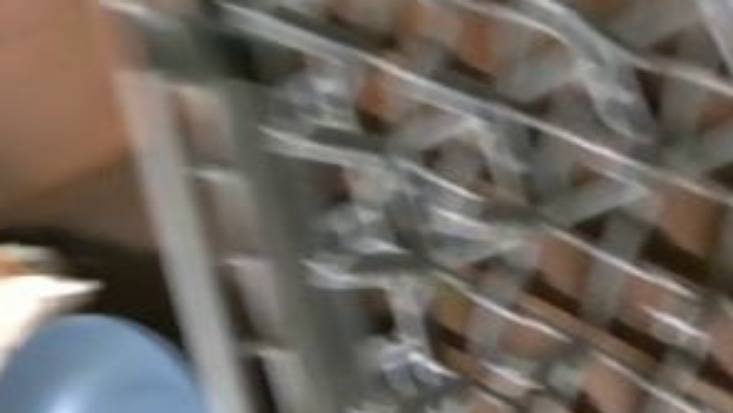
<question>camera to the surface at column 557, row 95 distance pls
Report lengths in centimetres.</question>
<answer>Roughly 32.6 centimetres from the viewpoint.</answer>
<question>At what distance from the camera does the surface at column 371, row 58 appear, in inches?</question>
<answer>Close to 14.6 inches.</answer>
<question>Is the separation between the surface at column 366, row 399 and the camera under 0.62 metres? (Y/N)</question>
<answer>Y.</answer>
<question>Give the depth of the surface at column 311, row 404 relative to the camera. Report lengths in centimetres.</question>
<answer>Its depth is about 32.9 centimetres.</answer>
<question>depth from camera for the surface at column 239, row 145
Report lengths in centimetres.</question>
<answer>The surface at column 239, row 145 sits about 35.5 centimetres away.</answer>
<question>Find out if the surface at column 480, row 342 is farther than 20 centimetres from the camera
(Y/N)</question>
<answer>Y.</answer>
